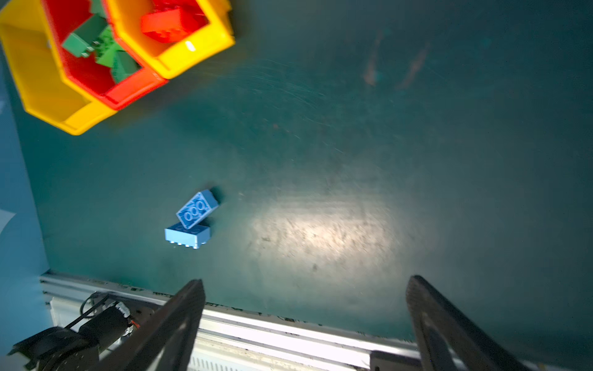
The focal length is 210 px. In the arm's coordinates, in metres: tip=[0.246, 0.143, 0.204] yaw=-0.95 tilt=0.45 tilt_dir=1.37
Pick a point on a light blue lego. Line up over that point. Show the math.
Light blue lego: at (202, 204)
Going straight down, the gripper lands at: (340, 193)
Offset right in the image ≈ -0.208 m
Offset up in the image ≈ -0.026 m
Image right, in the arm's axes = (cos(yaw), sin(yaw)) = (cos(-0.95), sin(-0.95)) = (0.582, -0.813)
Image up, in the arm's axes = (-sin(yaw), cos(yaw)) = (0.813, 0.582)
Move = offset right × image right + offset up × image up = -0.208 × (0.582, -0.813) + (-0.026) × (0.813, 0.582) = (-0.142, 0.154) m
Target = tip + move = (0.246, 0.143) + (-0.142, 0.154) = (0.104, 0.297) m
Length of the move = √((-0.142)² + 0.154²) = 0.209 m
Lined up to begin with (within 0.02 m)? 0.209 ≥ 0.02, so no
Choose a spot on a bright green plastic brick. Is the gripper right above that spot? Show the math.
Bright green plastic brick: at (108, 47)
Going straight down, the gripper lands at: (340, 193)
Offset right in the image ≈ -0.328 m
Offset up in the image ≈ 0.189 m
Image right, in the arm's axes = (cos(yaw), sin(yaw)) = (cos(-0.95), sin(-0.95)) = (0.582, -0.813)
Image up, in the arm's axes = (-sin(yaw), cos(yaw)) = (0.813, 0.582)
Move = offset right × image right + offset up × image up = -0.328 × (0.582, -0.813) + 0.189 × (0.813, 0.582) = (-0.037, 0.377) m
Target = tip + move = (0.246, 0.143) + (-0.037, 0.377) = (0.209, 0.520) m
Length of the move = √((-0.037)² + 0.377²) = 0.379 m
Lined up (within 0.02 m)? 0.379 ≥ 0.02, so no
